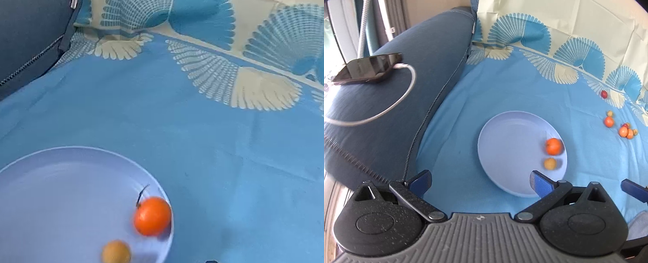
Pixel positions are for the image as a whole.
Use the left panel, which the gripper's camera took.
How far is the orange at (152,215) from where the picture was taken?
Options: 12 in | 17 in
=> 12 in
Estimate the camera's range to the yellow fruit at (116,254).
Options: 10 in | 5 in | 22 in
=> 10 in
depth from camera for the surface at (221,232)
Options: 27 in | 13 in | 6 in
=> 13 in
Guess how far the surface at (78,134) is from the lens.
Options: 51 in | 17 in | 35 in | 24 in
=> 17 in
Give the depth of the surface at (301,15) relative to the camera.
Options: 11 in | 15 in | 22 in | 8 in
=> 22 in
Would you say the surface at (4,242) is behind the surface at (90,131), depth-wise, from the camera's view?
Options: No | Yes
=> No
I'd like to know the distance between the yellow fruit at (116,254) and the surface at (90,131).
Options: 2 in | 3 in | 8 in | 5 in
=> 8 in
